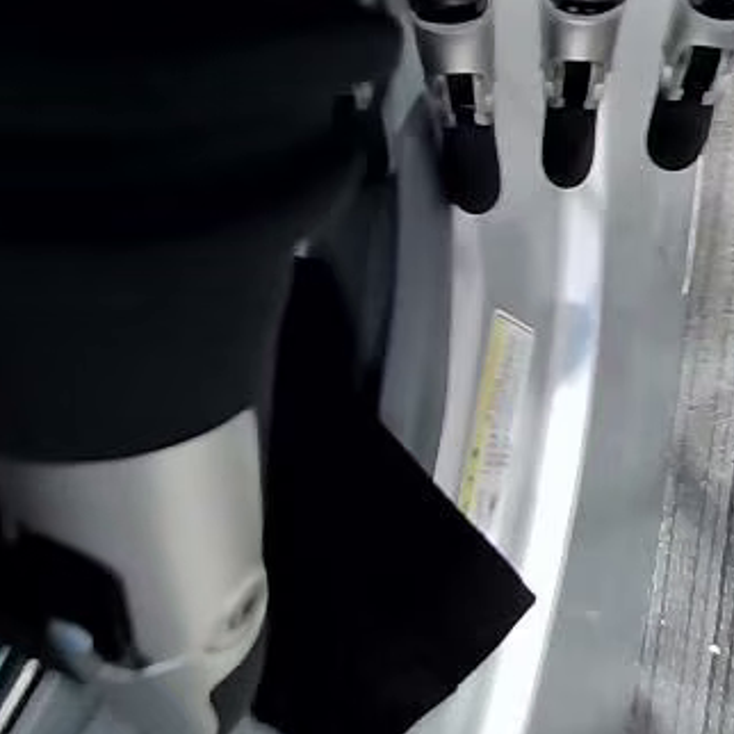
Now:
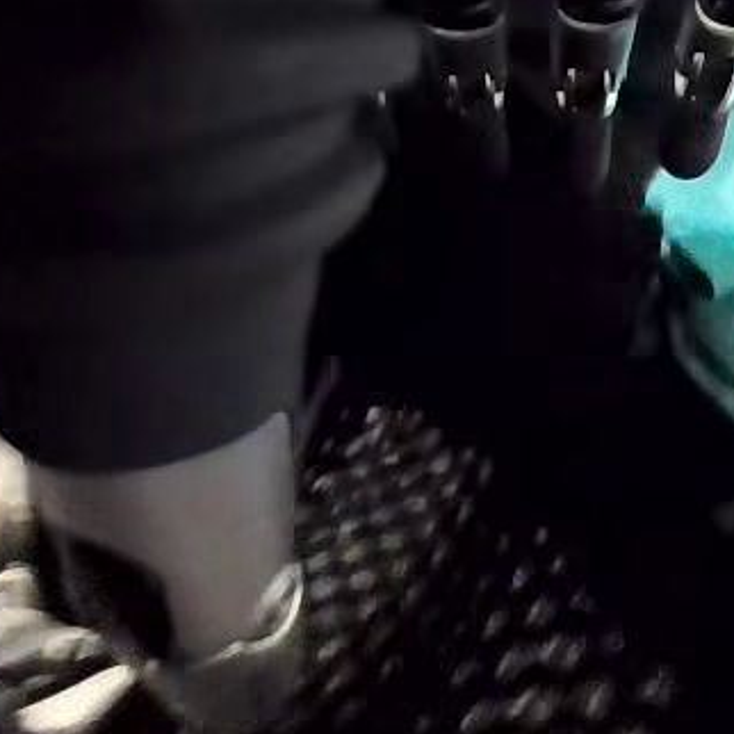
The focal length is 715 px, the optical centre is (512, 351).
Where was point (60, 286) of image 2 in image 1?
on the gripper
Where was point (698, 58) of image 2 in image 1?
on the gripper
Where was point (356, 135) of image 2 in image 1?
on the gripper
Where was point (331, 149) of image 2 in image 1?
on the gripper
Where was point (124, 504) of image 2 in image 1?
on the gripper
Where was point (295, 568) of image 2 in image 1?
on the gripper
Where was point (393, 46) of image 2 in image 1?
on the gripper
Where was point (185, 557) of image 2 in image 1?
on the gripper
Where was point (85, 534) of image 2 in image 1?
on the gripper
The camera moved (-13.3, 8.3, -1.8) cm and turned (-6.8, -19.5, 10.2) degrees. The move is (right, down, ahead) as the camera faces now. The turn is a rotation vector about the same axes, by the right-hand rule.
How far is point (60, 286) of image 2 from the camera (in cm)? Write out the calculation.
Same point in image 1: it moves with the camera, so can't triangulate
Depth ≈ 5.2 cm
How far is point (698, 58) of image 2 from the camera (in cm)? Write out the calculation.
Same point in image 1: it moves with the camera, so can't triangulate
Depth ≈ 13.3 cm
